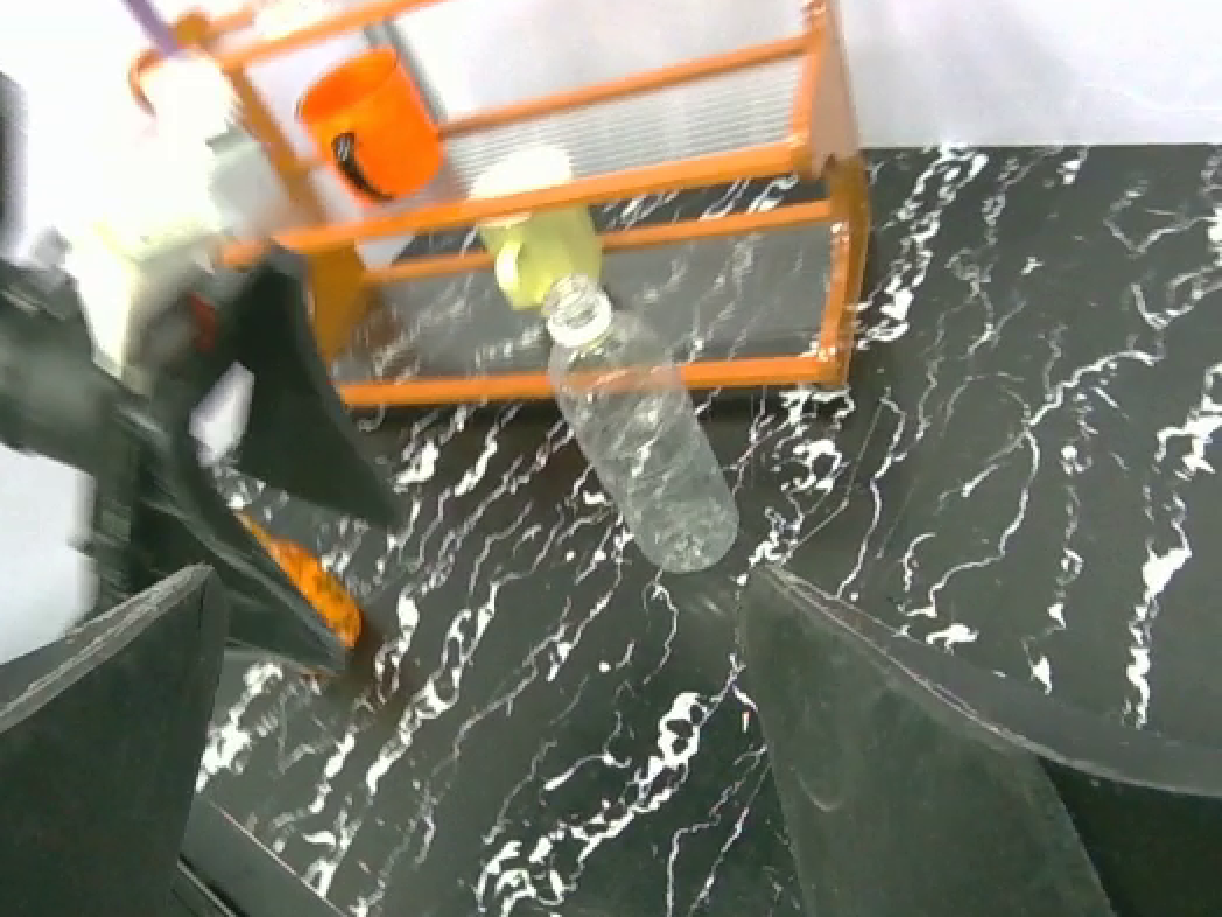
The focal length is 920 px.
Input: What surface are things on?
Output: A black marble-patterned surface with white veins
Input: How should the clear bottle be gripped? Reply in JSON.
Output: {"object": "clear plastic bottle", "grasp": "around the middle of the body", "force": "gentle, to avoid crushing it"}
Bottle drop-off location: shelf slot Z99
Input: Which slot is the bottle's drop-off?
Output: Shelf slot Z99
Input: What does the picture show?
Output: Robot gripper jaws face a clear plastic bottle on a black marbled surface, with an orange-framed rack holding cups behind it and another dark gripper at the left.
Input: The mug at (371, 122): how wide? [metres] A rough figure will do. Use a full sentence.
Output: Edge to edge, the mug at (371, 122) spans 0.08 meters.
